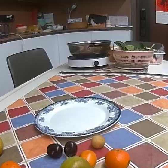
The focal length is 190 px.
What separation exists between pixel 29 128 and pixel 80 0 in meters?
2.270

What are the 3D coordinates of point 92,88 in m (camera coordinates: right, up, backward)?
(0.030, -0.016, -0.698)

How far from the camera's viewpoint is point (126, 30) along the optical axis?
2.063m

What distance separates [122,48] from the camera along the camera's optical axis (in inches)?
42.24

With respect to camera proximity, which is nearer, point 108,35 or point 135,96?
point 135,96

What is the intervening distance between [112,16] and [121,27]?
0.945 ft

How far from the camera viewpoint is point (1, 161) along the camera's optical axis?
1.051 feet

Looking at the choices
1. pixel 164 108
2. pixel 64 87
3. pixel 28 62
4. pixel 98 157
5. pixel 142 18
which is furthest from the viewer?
pixel 142 18

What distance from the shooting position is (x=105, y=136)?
1.228ft

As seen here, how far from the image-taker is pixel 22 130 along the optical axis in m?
0.435

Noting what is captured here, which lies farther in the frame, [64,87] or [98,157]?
[64,87]

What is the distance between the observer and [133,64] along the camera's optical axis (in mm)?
937

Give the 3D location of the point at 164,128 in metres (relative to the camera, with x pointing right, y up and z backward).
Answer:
(0.183, -0.096, -0.386)

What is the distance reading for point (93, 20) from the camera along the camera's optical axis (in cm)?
229.7

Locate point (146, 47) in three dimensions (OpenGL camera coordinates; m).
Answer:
(0.362, 0.229, -1.054)

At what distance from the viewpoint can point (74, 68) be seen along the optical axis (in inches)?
42.34

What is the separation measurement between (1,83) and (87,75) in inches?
32.29

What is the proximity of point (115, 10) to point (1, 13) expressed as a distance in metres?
1.373

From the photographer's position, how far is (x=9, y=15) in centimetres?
195.0

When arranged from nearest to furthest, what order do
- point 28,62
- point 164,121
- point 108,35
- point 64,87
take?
point 164,121
point 64,87
point 28,62
point 108,35

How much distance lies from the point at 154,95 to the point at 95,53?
1.666ft

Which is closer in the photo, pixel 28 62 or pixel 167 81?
pixel 167 81

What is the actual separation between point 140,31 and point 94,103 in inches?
85.43
